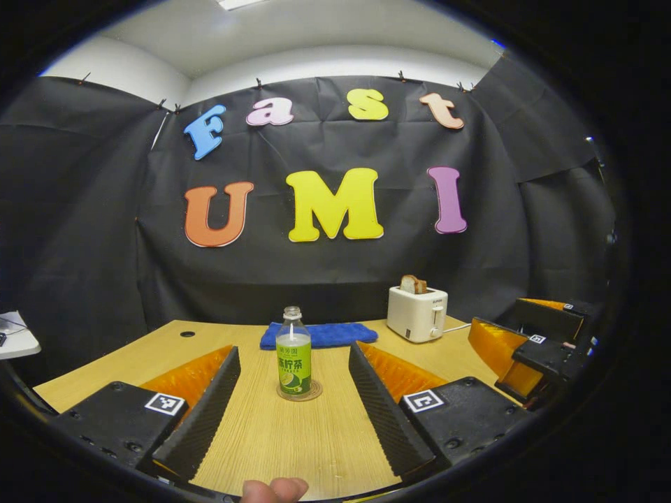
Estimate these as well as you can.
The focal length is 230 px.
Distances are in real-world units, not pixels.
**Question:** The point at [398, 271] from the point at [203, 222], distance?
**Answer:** 757mm

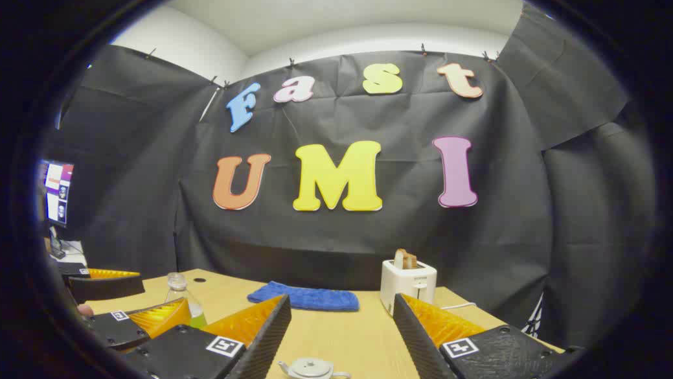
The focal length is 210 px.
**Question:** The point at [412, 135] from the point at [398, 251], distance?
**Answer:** 524mm

